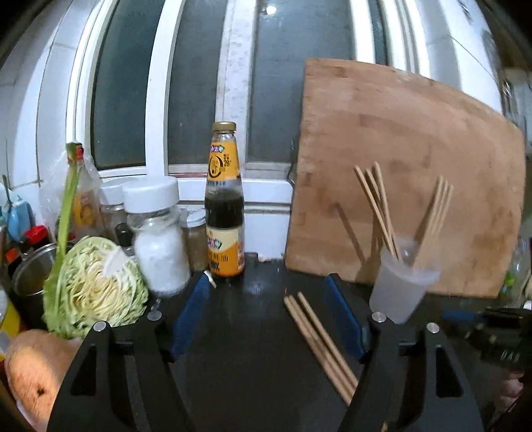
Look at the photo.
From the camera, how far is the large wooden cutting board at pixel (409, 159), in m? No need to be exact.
About 0.25 meters.
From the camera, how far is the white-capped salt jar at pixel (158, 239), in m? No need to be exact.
About 0.23 meters.
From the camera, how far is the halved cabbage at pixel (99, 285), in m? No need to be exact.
About 0.19 meters.
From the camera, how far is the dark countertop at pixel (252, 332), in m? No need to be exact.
About 0.23 meters.
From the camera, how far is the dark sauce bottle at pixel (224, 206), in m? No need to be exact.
About 0.27 meters.
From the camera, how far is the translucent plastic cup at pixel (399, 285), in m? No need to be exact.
About 0.21 meters.
